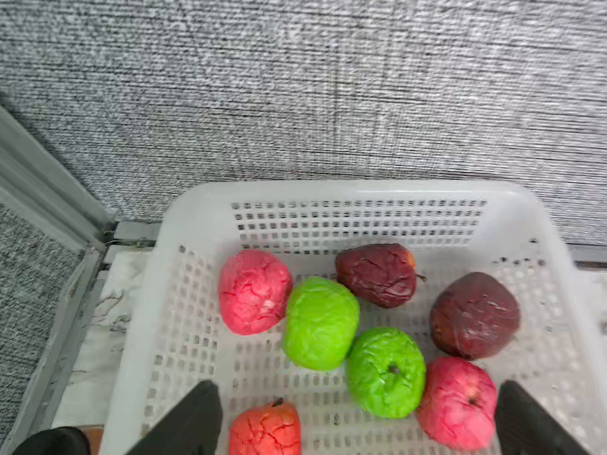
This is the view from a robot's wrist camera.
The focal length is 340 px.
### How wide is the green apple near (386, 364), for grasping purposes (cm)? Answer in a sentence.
The green apple near (386, 364) is approximately 6.4 centimeters in width.

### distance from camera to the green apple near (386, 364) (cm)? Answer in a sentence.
The green apple near (386, 364) lies at roughly 27.7 centimeters from the camera.

